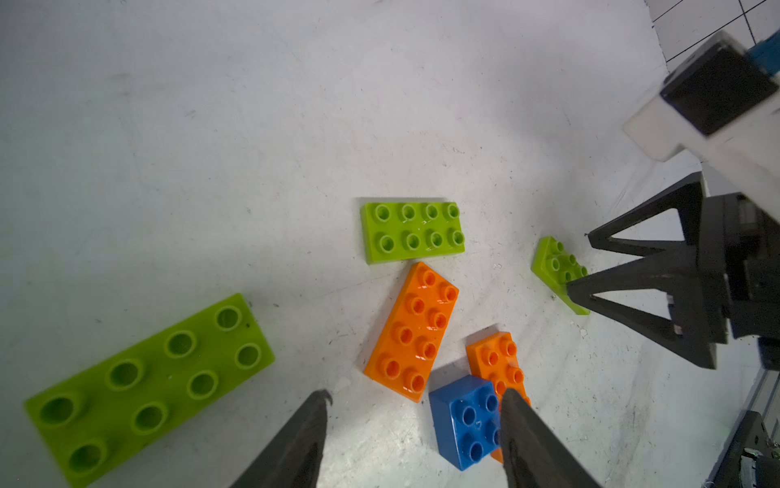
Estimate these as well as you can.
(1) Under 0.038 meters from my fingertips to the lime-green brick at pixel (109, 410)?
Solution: no
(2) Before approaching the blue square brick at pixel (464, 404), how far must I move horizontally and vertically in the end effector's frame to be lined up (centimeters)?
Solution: right 3.3 centimeters / down 4.3 centimeters
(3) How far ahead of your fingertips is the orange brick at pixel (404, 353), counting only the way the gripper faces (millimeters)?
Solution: 40 millimeters
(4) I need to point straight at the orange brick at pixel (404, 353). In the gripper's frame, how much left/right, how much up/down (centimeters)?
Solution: right 0.3 centimeters / down 2.3 centimeters
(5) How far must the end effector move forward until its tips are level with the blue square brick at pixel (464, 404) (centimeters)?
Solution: 2.8 centimeters
